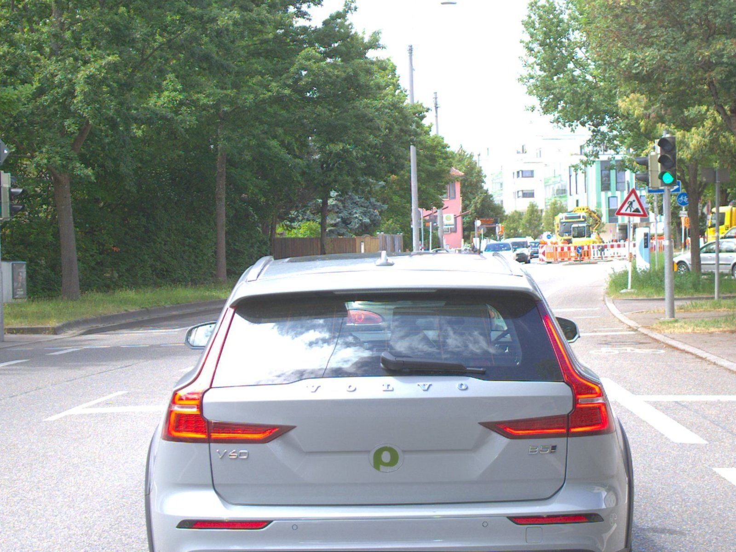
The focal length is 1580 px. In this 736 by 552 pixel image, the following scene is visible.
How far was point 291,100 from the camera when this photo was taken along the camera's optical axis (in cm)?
4965

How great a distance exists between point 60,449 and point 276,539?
7724 mm

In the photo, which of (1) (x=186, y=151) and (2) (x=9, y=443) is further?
(1) (x=186, y=151)

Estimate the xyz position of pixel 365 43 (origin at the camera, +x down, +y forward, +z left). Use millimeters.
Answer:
(-7395, 50544, 96)

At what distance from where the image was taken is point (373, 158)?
5954 centimetres

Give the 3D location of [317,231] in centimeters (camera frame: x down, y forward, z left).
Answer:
(-202, 7188, 229)

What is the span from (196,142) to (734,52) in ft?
101

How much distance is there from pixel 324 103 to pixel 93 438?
37.8 meters

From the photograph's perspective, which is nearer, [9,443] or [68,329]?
[9,443]

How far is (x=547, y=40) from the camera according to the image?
132 ft

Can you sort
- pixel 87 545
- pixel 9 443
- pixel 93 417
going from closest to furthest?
1. pixel 87 545
2. pixel 9 443
3. pixel 93 417

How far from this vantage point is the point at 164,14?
114ft

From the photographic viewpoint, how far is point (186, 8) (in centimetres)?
3435

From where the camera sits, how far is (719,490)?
9863 millimetres

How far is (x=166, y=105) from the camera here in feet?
138

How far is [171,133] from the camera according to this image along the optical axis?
1913 inches

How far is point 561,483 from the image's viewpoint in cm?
536

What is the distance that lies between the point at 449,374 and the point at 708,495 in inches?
127

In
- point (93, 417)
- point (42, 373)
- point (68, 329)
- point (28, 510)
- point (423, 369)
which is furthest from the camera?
point (68, 329)

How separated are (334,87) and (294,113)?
9.58 m

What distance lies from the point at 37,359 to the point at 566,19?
68.2ft

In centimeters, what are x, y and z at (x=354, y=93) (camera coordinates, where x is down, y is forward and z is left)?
(-568, 4921, 42)

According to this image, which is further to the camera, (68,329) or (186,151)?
(186,151)
